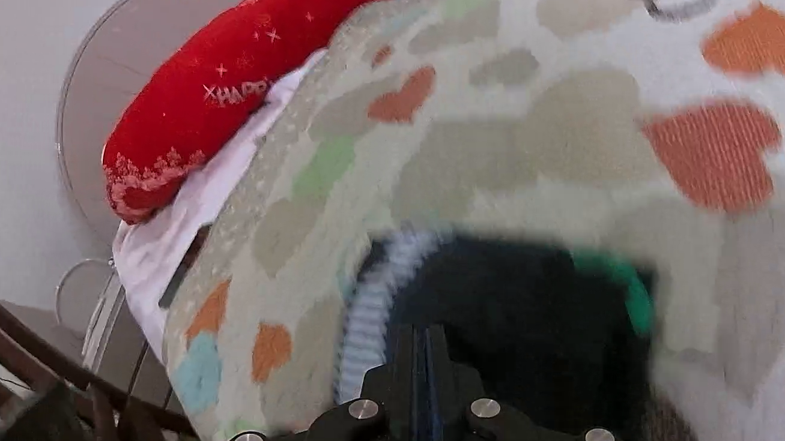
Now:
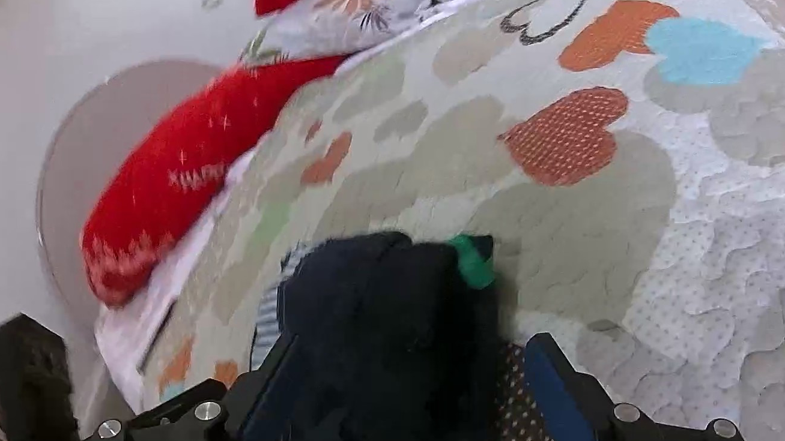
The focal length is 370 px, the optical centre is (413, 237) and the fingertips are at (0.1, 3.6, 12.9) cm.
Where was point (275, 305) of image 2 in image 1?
[383, 297]
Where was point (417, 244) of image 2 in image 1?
[582, 272]
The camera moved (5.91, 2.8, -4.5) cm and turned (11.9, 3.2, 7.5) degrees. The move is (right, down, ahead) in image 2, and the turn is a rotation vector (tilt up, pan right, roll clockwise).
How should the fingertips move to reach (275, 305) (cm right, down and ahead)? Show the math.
Same point in image 1: (383, 297)
Lens distortion: too large to triangulate
Depth ≈ 18.6 cm
Right of the camera ≈ -7.4 cm
Down from the camera ≈ 3.6 cm
Offset = (right, down, depth) - fingertips = (-7.4, 3.6, 18.6) - (0.1, 3.6, 12.9) = (-7.5, 0.0, 5.7) cm
Between the fingers? no
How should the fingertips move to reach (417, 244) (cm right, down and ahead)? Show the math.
Same point in image 1: (582, 272)
Lens distortion: too large to triangulate
Depth ≈ 16.2 cm
Right of the camera = (x - centre x) * depth / focal length = (417 - 413) * 16.2 / 370 = 0.2 cm
Down from the camera = (y - centre y) * depth / focal length = (244 - 237) * 16.2 / 370 = 0.3 cm
Offset = (right, down, depth) - fingertips = (0.2, 0.3, 16.2) - (0.1, 3.6, 12.9) = (0.1, -3.3, 3.3) cm
Between the fingers? no
